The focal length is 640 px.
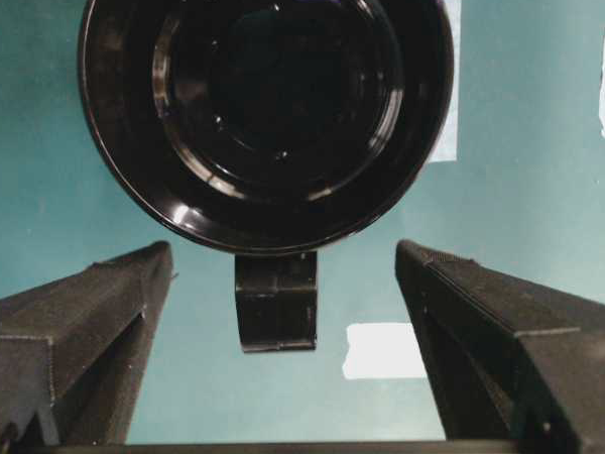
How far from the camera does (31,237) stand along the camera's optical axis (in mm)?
198

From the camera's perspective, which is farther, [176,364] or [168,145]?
[176,364]

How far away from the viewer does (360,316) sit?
0.200 m

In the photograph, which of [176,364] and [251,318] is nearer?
[251,318]

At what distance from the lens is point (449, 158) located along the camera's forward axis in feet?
0.623

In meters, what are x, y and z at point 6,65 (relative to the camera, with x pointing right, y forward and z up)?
(-0.088, 0.188, 0.048)

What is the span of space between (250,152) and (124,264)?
2.21 inches

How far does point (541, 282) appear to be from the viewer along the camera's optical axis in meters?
0.196

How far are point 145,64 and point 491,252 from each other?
0.114 metres

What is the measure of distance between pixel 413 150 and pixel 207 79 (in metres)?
0.068

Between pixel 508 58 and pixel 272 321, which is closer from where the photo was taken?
pixel 272 321

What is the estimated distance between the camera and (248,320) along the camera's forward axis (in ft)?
0.430

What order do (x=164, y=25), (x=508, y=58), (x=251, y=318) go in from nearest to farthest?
1. (x=251, y=318)
2. (x=164, y=25)
3. (x=508, y=58)

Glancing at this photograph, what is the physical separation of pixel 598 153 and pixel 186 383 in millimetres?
144

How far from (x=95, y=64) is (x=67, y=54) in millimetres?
68

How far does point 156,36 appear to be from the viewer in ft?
0.500

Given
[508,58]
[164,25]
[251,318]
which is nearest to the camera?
[251,318]

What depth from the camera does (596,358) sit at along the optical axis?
0.086m

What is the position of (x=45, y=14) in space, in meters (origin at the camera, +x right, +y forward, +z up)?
(-0.075, 0.185, 0.062)

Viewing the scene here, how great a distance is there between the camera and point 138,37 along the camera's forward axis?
144mm

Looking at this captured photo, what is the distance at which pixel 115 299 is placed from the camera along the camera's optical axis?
114 mm

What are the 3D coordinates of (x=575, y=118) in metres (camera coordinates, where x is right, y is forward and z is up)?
(0.079, 0.187, 0.032)

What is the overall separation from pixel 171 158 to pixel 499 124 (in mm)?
97
